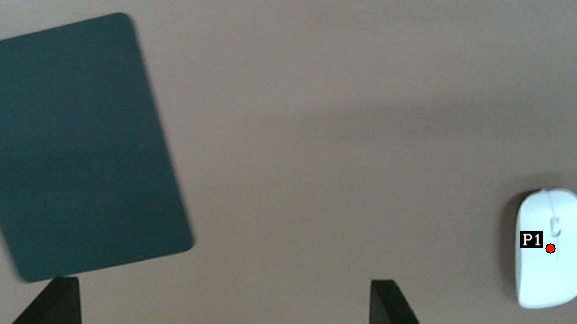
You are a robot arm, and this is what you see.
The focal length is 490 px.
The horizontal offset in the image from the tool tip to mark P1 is 26.0 cm right.
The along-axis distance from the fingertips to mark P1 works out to 24.5 cm.
